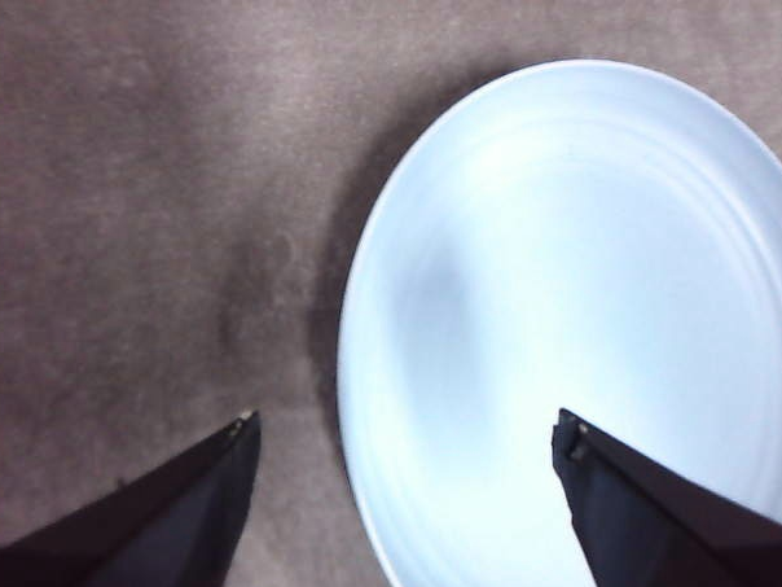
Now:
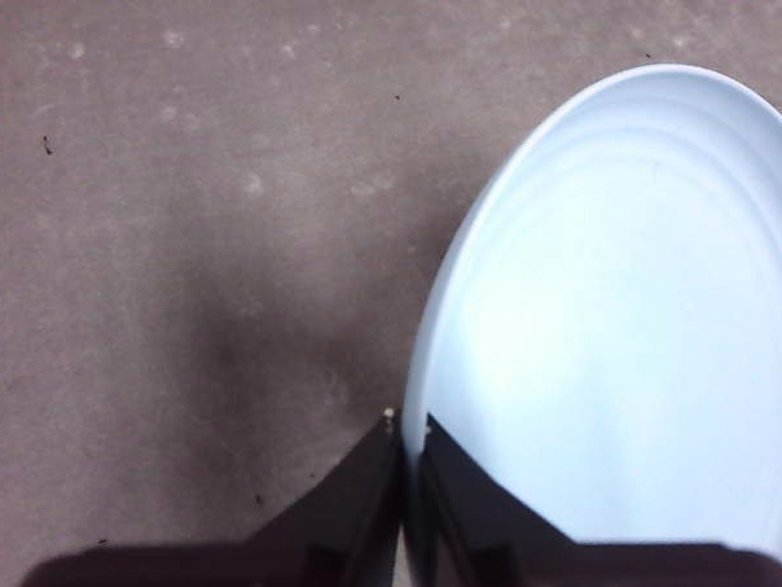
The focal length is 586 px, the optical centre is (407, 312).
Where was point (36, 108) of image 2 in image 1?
out of view
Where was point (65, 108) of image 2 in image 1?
out of view
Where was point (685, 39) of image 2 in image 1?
out of view
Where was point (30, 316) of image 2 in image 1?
out of view
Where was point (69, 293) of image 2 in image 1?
out of view
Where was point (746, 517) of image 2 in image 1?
out of view
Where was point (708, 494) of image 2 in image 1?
out of view
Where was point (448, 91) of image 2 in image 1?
out of view
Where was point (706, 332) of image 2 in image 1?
out of view
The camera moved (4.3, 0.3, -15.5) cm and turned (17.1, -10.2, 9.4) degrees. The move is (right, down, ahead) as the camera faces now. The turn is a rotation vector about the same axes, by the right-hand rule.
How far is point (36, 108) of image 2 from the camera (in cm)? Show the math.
Same point in image 1: out of view, so can't triangulate
Depth by eye: about 38.8 cm
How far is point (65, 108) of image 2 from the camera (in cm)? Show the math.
Same point in image 1: out of view, so can't triangulate
Depth by eye: about 39.1 cm
